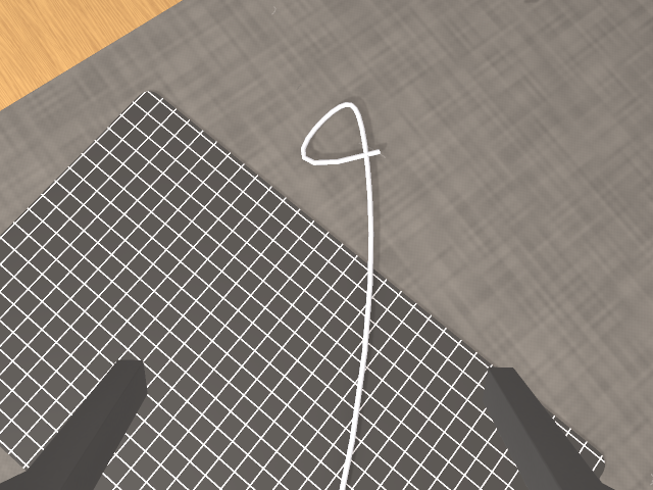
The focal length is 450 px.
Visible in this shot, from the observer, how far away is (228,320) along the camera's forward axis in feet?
0.886

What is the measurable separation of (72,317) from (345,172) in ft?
0.620

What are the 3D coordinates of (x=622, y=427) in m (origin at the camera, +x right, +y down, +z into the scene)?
(0.178, 0.110, 0.276)

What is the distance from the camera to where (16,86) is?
1.083m

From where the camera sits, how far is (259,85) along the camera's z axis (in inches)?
11.78

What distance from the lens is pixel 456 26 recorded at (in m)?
0.317

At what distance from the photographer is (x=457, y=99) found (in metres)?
0.307

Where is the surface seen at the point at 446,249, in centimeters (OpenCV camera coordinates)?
(7.6, 0.3, 28.8)

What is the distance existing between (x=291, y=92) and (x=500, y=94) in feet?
0.467

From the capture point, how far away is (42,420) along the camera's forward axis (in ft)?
0.830

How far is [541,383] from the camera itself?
277 millimetres

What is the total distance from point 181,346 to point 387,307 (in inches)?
4.98

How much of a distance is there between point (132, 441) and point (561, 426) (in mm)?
252

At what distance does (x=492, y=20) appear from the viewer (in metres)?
0.320

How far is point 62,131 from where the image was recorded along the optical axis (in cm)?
28.5

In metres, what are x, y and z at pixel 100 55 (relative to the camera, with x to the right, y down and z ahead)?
(-0.151, -0.126, 0.295)

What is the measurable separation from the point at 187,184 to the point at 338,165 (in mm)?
97
